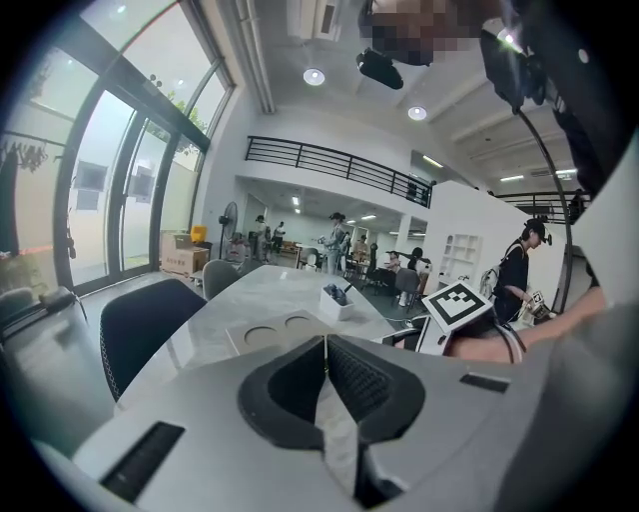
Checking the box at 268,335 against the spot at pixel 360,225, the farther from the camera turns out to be the spot at pixel 360,225.
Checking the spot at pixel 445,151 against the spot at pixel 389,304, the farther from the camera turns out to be the spot at pixel 445,151.
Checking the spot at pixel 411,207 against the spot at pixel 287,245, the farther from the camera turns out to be the spot at pixel 287,245.
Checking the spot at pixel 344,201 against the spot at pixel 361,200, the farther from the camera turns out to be the spot at pixel 344,201.
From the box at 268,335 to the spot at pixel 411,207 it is 5.1 m.
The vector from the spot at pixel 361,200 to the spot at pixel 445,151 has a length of 4.3 m.
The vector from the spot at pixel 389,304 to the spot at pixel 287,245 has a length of 5.2 m.
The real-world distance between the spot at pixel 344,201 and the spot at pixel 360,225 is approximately 2.3 m.
